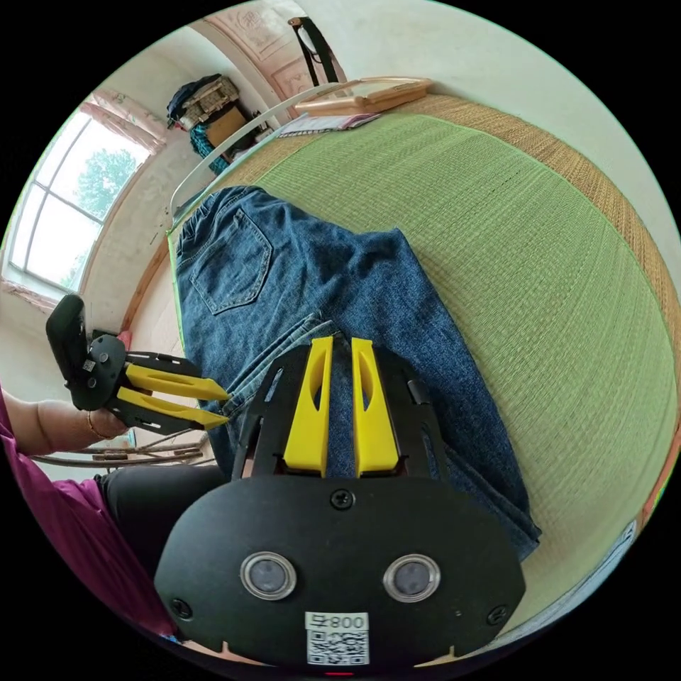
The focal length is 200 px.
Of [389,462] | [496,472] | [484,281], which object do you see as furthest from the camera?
[484,281]

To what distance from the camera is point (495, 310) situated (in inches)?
6.92

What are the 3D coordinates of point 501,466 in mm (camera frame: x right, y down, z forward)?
(144, 111, 128)

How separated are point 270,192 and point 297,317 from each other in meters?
0.350

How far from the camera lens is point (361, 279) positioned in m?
0.222

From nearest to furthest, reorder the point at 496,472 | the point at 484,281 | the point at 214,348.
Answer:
the point at 496,472 → the point at 484,281 → the point at 214,348

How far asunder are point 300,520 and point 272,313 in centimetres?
24.4

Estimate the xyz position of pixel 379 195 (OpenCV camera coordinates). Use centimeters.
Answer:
(5.6, -23.2, 25.6)

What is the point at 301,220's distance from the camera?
24.5 centimetres

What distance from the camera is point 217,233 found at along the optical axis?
0.328m

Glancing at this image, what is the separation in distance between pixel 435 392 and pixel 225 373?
265mm

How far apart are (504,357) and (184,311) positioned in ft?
1.657

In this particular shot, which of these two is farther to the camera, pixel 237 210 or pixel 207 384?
pixel 237 210

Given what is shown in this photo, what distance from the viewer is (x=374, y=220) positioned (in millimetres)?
249

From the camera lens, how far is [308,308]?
236 mm

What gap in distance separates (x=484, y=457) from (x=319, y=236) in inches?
11.91

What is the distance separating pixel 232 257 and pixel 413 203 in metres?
0.313

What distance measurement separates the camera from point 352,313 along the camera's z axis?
0.219 meters

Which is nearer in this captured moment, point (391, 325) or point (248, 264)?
point (391, 325)

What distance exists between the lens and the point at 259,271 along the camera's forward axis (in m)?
0.282

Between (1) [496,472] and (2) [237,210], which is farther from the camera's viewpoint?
(2) [237,210]

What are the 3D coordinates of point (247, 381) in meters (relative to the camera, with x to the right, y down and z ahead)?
(-0.120, 0.045, 0.229)

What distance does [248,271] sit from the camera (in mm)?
289
